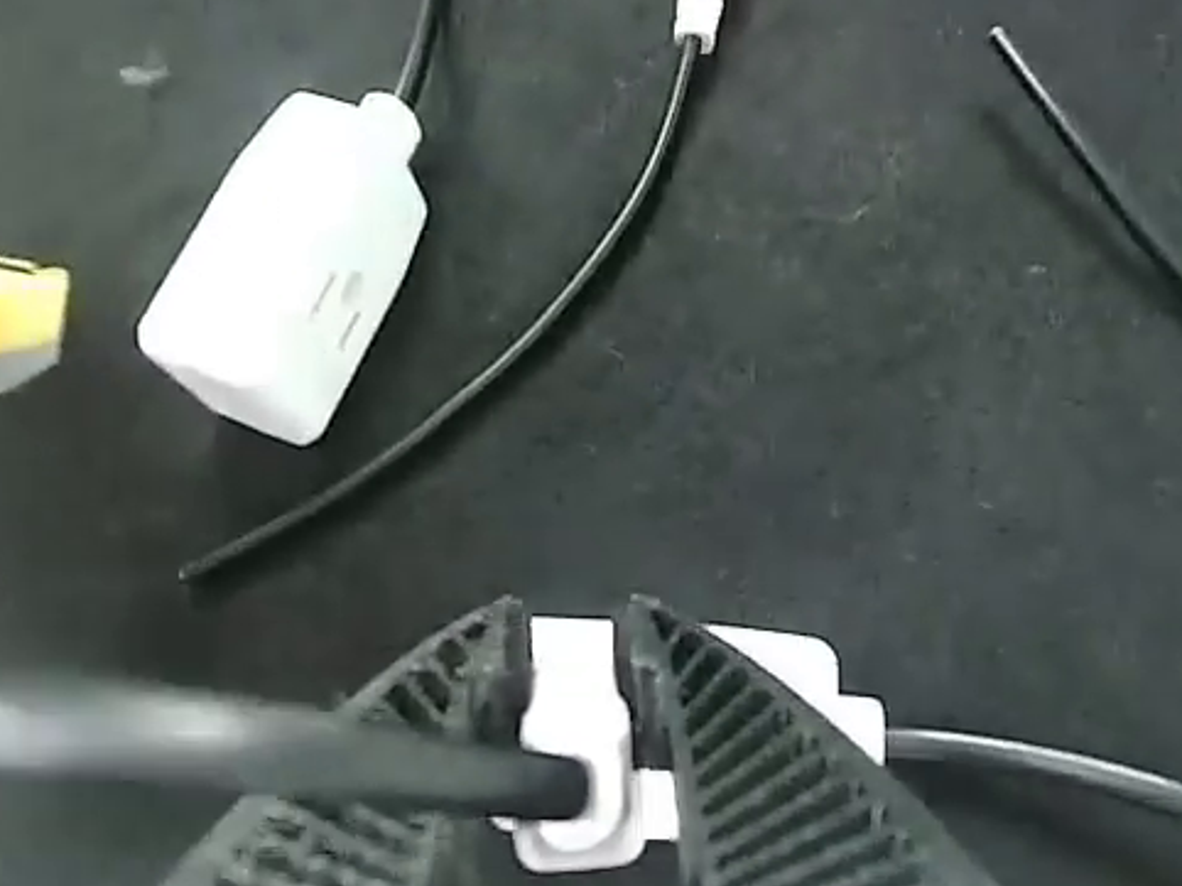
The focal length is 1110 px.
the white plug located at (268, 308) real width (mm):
31
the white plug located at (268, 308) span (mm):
57
